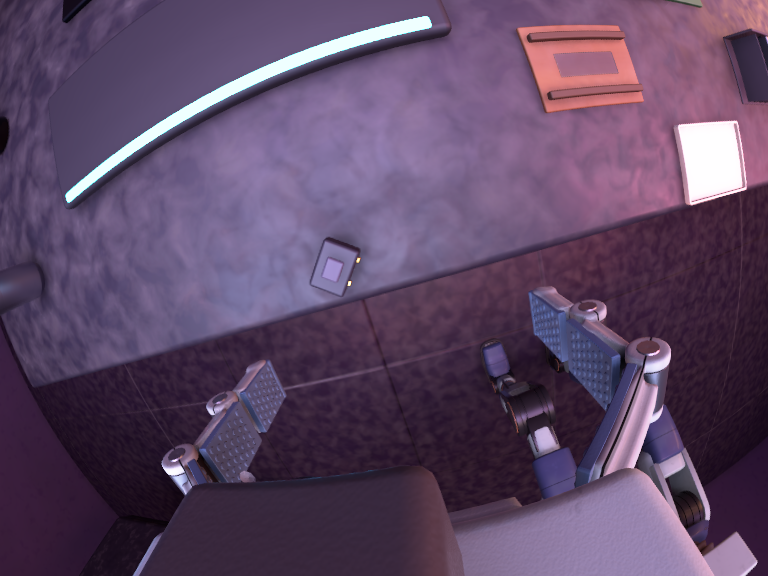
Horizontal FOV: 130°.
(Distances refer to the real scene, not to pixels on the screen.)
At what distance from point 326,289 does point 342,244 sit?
4.3 centimetres

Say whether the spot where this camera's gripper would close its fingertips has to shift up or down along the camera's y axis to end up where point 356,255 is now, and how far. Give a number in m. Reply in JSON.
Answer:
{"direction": "up", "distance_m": 0.059}

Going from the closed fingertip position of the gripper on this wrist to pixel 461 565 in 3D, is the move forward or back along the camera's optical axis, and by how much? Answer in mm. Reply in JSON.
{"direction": "back", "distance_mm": 140}

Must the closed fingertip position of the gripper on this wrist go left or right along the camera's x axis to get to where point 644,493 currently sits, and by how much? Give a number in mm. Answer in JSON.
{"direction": "right", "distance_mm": 28}

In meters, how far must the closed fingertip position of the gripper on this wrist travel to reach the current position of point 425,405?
1.138

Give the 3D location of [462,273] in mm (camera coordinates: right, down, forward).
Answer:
(252, -47, 1069)

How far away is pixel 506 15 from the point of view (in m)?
0.236

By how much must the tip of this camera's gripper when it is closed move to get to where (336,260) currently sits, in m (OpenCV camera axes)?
(-0.049, -0.055, 0.120)

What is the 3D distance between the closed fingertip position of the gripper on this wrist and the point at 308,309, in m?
0.179

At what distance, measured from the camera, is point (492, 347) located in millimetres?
1095

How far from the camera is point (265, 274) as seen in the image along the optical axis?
1.044 ft

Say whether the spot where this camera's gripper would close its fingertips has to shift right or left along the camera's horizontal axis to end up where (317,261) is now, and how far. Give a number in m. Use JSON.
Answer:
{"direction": "left", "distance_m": 0.067}

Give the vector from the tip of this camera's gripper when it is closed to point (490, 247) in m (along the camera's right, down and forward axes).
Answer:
(0.091, -0.069, 0.134)

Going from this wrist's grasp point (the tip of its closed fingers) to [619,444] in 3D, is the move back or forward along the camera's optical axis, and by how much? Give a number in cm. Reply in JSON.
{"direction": "back", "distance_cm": 10.7}

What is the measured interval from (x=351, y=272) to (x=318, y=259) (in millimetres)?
31

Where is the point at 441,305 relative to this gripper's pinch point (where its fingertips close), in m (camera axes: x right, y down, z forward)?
(0.180, 0.027, 0.933)

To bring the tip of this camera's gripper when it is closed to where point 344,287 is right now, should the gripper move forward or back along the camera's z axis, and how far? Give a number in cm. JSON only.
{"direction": "forward", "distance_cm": 13.2}

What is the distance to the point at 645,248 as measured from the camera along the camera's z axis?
1.014m

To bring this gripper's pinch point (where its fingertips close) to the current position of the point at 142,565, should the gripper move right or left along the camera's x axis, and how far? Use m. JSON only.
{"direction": "left", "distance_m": 0.054}
